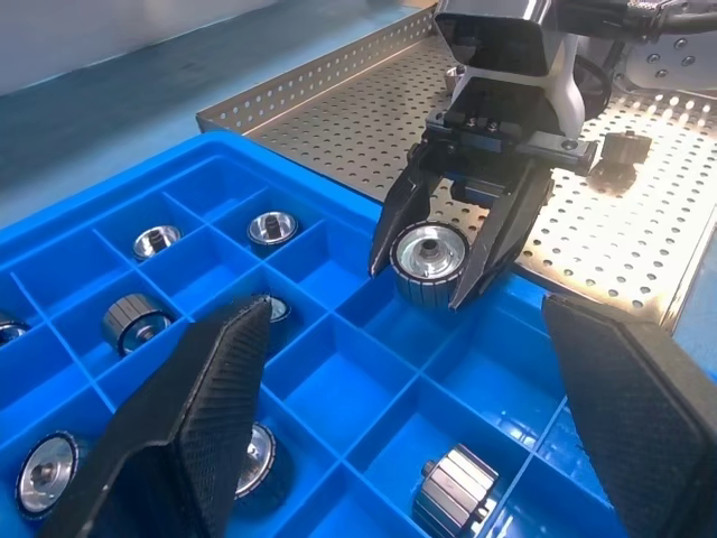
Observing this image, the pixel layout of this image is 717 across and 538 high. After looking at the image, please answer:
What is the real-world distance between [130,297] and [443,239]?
17.4 centimetres

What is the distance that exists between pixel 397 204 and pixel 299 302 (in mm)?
78

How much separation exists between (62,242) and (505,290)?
263 millimetres

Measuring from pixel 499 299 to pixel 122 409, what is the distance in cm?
18.3

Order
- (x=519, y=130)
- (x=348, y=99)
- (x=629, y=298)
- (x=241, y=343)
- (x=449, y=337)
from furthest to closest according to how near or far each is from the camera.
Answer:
(x=348, y=99)
(x=629, y=298)
(x=449, y=337)
(x=519, y=130)
(x=241, y=343)

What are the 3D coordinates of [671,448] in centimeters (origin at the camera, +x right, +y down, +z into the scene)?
(4.5, 2.5, 6.3)

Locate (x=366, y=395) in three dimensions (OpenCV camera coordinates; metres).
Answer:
(0.004, 0.063, 0.227)

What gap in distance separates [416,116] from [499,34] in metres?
0.296

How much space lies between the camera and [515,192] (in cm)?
19.1

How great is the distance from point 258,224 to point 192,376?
23.6 centimetres

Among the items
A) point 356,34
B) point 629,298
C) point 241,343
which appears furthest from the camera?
point 356,34

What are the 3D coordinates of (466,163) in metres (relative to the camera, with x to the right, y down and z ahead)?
(0.054, -0.056, 0.219)

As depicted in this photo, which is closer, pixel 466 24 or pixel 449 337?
pixel 466 24

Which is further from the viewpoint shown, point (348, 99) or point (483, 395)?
point (348, 99)

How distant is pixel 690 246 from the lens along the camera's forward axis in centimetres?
29.7

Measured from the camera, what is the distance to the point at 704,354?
0.241m

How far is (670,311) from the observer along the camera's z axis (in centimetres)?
24.7

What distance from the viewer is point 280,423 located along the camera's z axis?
20.5 cm

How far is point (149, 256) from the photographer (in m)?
0.284

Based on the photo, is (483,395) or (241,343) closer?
(241,343)

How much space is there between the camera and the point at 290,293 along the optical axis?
246mm

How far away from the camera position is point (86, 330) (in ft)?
0.807

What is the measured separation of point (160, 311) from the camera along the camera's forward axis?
9.46 inches
